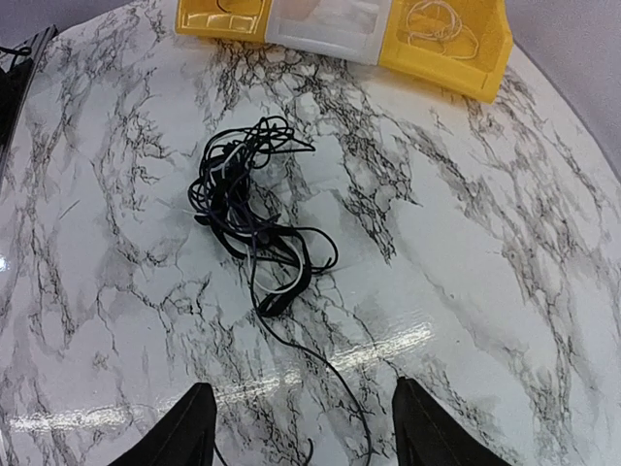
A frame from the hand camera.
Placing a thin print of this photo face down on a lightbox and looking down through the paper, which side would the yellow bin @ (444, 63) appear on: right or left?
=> left
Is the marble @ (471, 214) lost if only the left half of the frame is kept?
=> yes
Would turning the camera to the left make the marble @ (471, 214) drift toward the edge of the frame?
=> yes
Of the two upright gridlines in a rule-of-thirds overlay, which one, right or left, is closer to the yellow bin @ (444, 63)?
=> right
